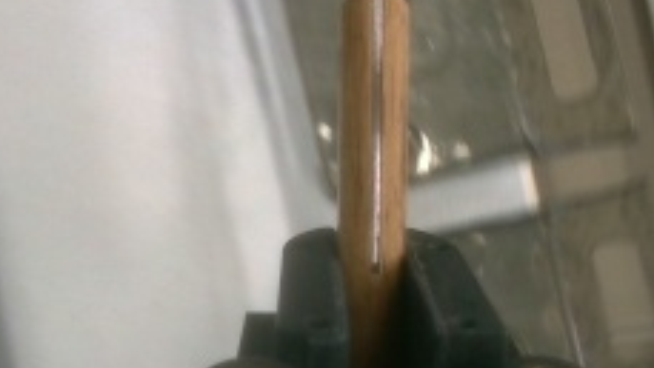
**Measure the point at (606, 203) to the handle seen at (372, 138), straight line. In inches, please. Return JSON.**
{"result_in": 14.6}

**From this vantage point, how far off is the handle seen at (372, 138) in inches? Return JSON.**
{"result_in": 3.4}

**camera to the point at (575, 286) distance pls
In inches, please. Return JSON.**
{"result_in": 16.8}

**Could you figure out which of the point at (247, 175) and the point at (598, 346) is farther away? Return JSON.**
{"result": "point at (598, 346)"}

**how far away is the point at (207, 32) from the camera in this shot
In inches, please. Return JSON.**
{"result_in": 7.9}

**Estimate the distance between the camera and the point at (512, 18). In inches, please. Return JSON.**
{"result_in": 17.3}

